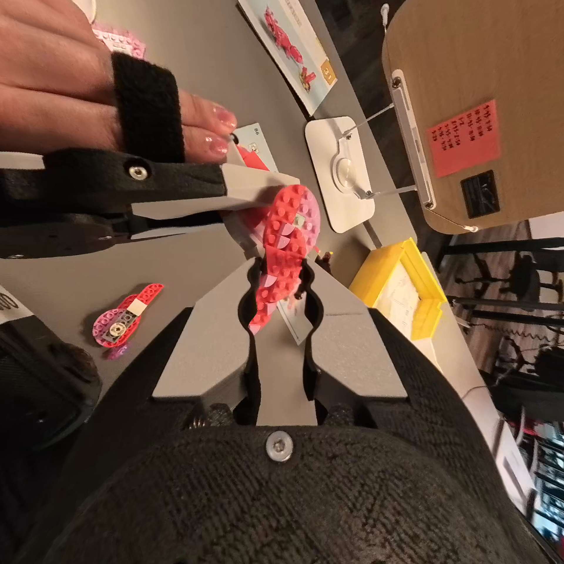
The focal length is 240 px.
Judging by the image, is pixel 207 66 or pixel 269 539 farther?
pixel 207 66

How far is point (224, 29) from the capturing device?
0.359 metres

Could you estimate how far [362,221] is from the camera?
22.00 inches

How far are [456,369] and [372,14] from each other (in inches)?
89.01

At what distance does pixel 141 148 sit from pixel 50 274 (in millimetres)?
261

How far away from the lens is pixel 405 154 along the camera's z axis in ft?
6.220

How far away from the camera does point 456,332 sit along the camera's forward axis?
0.867 metres

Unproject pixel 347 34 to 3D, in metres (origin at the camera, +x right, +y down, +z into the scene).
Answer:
(0.410, -1.546, 1.476)

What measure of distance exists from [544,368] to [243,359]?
4560 millimetres

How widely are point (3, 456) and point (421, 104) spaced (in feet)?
1.709

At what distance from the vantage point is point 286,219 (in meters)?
0.137

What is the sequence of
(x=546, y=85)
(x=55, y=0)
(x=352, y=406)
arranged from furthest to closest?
1. (x=546, y=85)
2. (x=55, y=0)
3. (x=352, y=406)

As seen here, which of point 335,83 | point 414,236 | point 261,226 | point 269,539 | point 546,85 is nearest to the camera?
point 269,539

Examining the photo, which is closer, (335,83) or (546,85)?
(546,85)

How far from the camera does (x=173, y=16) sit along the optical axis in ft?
1.044

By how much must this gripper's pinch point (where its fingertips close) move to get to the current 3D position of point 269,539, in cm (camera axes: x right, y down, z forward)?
(-0.2, 5.6, -11.4)

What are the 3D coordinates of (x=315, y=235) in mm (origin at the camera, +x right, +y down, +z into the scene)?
(22, -31, 160)

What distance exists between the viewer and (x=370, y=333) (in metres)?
0.083

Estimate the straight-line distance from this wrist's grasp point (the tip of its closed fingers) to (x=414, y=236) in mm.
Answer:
695

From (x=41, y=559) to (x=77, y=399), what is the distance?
70mm

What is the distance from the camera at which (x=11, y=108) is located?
7.5 cm

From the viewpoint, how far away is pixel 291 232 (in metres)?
0.141

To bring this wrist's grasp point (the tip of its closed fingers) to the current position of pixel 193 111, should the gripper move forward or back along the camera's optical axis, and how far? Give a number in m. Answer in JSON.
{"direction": "back", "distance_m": 0.041}

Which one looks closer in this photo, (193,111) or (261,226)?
(193,111)

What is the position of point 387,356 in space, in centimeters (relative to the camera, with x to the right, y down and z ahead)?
(3.3, 2.3, 7.4)

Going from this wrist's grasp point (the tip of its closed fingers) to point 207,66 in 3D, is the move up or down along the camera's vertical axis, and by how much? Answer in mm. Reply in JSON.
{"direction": "up", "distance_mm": 303}

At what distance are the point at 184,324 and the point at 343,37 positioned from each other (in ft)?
6.831
